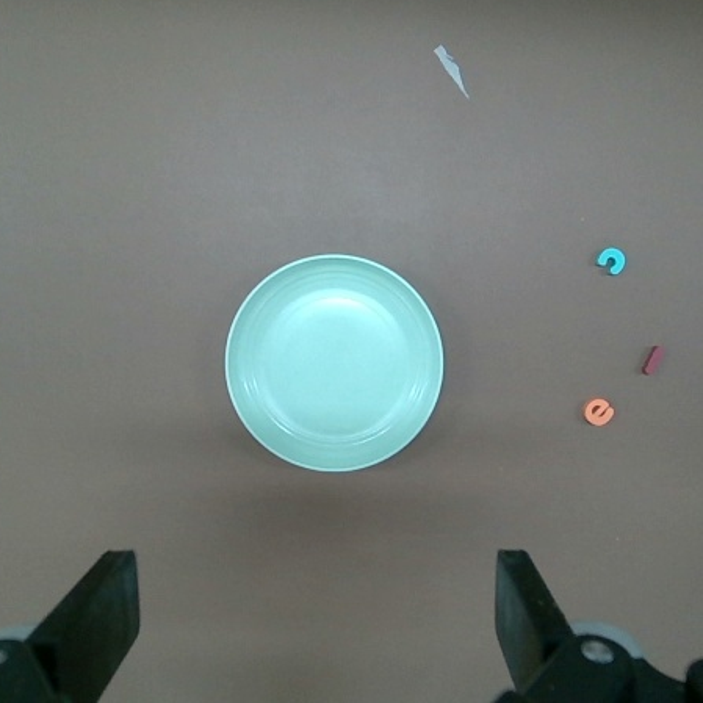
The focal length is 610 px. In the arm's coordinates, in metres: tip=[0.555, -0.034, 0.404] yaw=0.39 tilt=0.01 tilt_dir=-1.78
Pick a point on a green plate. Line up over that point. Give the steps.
Green plate: pixel (332, 342)
Where the gripper would land: (348, 360)
Error right in the picture ≈ -0.014 m
Error up in the picture ≈ 0.018 m
Picture right, in the arm's axes = (cos(yaw), sin(yaw)) = (cos(0.39), sin(0.39)) = (0.925, 0.380)
Picture up, in the arm's axes = (-sin(yaw), cos(yaw)) = (-0.380, 0.925)
Move = error right × picture right + error up × picture up = -0.014 × (0.925, 0.380) + 0.018 × (-0.380, 0.925) = (-0.020, 0.011) m
Target = tip + move = (0.555, -0.034) + (-0.020, 0.011) = (0.535, -0.023) m
Length of the move = √((-0.020)² + 0.011²) = 0.023 m
Already lined up (within 0.02 m)? 0.023 ≥ 0.02, so no
